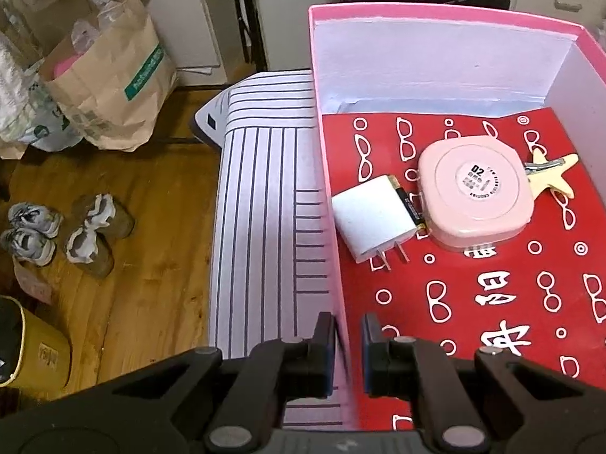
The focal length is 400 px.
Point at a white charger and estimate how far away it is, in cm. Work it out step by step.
Pixel: (375, 216)
Endpoints: (354, 187), (389, 248)
Apparent span = sqrt((389 - 354)**2 + (248 - 187)**2) = 70 px
Real span ~ 4.5 cm
Distance from the camera = focal length * real span / apparent span = 400 * 4.5 / 70 = 25.7 cm
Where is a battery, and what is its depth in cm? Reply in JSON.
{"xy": [410, 209], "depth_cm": 26.2}
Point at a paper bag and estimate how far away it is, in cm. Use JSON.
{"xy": [109, 81], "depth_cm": 77.7}
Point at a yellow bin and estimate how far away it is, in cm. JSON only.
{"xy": [14, 348], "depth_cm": 59.2}
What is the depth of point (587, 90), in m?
0.25
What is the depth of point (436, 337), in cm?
22.9
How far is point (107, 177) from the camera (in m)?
1.11
